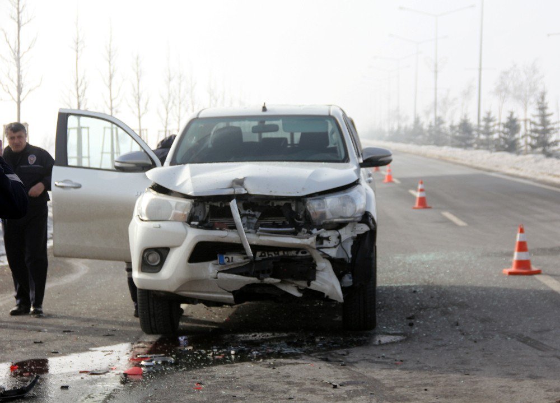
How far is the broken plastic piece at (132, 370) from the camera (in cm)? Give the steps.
Opposite edges: (122, 372), (142, 372)
Physical size ~ 12.6 cm
Size in pixels = 142 - 122 = 20 px
Focal length ~ 880 px
Distance = focal length * physical size / size in pixels = 880 * 12.6 / 20 = 554.4 cm
